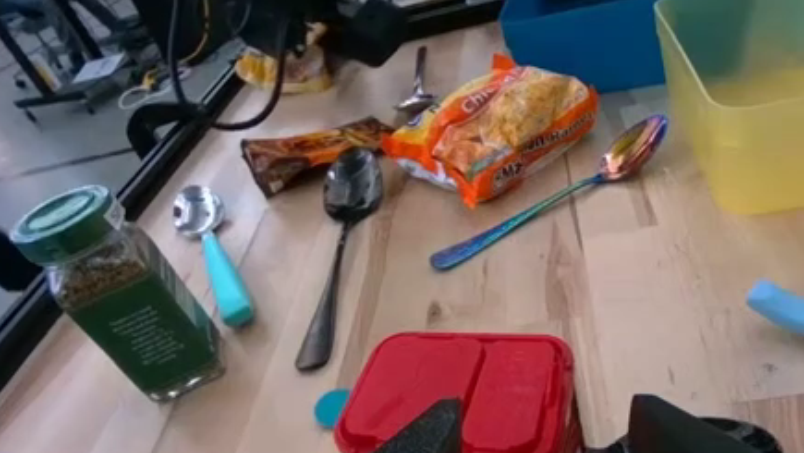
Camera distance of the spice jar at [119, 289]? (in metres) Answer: About 0.277 m
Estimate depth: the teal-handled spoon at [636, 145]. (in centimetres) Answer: About 37.2 cm
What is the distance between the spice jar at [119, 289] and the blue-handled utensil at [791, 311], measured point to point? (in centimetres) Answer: About 30.1 cm
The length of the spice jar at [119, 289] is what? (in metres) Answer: About 0.111 m
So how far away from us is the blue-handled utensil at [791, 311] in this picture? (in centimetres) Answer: About 24.9 cm
